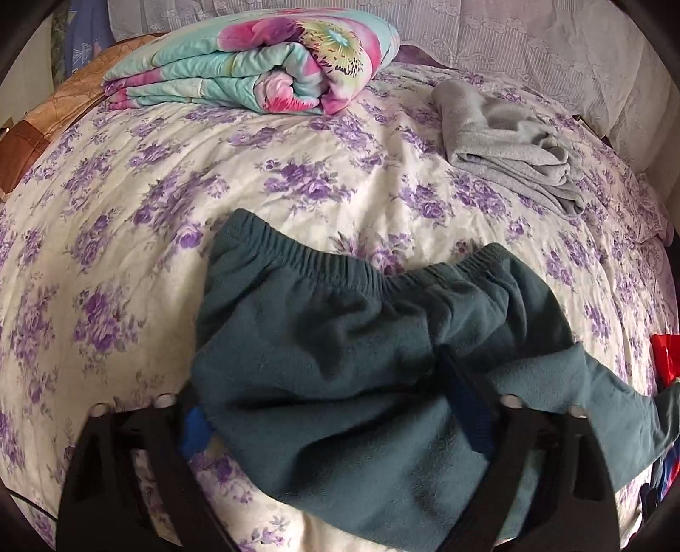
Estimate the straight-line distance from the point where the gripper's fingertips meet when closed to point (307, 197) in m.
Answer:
0.096

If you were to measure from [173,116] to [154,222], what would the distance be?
0.181m

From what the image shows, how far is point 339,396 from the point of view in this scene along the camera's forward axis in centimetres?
9.4

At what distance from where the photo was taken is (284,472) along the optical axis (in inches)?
3.03

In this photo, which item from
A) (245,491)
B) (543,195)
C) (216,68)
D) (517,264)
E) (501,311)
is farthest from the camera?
(543,195)

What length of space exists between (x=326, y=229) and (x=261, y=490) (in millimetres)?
143

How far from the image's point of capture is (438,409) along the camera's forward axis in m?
0.092

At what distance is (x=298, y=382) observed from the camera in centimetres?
9.0

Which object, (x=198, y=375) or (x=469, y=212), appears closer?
(x=198, y=375)

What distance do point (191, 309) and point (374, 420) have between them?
0.326ft

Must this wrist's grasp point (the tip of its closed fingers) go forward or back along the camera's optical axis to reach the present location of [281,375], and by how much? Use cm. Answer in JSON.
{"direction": "back", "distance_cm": 4.1}

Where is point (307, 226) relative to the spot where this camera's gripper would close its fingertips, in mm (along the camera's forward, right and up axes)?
(23, -18, 66)

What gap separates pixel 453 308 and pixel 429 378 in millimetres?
36

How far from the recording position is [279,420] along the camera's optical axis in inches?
3.29

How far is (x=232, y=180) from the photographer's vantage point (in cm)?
16.3

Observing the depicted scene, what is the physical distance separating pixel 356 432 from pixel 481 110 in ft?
1.287

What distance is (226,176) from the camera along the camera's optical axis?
0.165 m

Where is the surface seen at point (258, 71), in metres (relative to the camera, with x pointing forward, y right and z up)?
(0.207, -0.086, 0.223)

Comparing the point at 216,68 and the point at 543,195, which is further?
the point at 543,195

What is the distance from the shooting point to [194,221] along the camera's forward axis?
142 mm

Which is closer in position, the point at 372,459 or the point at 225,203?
the point at 372,459

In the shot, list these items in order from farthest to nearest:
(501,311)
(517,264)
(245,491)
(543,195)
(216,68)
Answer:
(543,195) → (216,68) → (517,264) → (501,311) → (245,491)

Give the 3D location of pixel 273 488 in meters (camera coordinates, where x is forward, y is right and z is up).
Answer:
(0.074, -0.024, -0.080)

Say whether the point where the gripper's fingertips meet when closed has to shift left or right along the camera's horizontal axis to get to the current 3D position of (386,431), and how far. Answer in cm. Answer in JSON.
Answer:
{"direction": "right", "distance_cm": 1.9}

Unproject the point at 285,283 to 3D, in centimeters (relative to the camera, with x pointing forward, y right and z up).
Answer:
(11.7, -2.4, -0.2)

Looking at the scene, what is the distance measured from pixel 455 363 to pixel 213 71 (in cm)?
36.0

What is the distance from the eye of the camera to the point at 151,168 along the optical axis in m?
0.169
